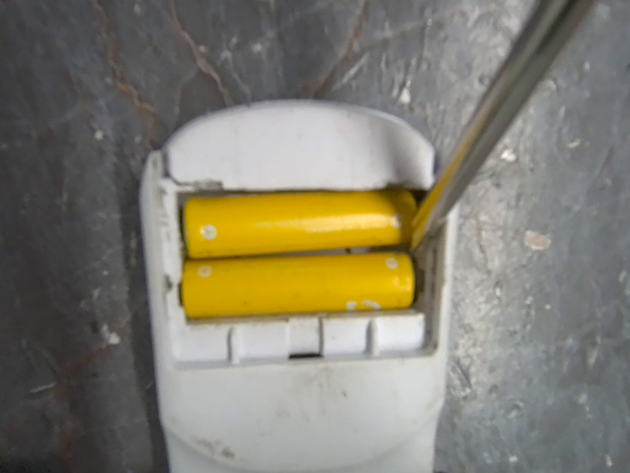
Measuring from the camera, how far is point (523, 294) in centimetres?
9.4

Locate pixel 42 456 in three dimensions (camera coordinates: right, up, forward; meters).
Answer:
(-0.065, -0.049, 0.089)

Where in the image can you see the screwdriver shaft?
(525, 60)

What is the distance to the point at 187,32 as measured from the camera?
8.1 cm

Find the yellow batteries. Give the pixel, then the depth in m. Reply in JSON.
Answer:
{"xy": [297, 265], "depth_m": 0.074}

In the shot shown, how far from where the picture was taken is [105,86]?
0.267ft

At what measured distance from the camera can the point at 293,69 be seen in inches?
3.30

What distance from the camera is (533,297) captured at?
0.094m

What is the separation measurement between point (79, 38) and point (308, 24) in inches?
1.75

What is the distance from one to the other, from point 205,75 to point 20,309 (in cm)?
6.2

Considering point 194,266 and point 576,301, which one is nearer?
point 194,266

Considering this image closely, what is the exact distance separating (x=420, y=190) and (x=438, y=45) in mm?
30

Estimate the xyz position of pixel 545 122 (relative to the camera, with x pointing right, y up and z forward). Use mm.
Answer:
(49, 22, 90)

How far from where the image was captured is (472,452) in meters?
0.098

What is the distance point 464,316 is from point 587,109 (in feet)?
0.160

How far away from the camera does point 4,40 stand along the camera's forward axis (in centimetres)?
7.9

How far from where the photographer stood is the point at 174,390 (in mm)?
70
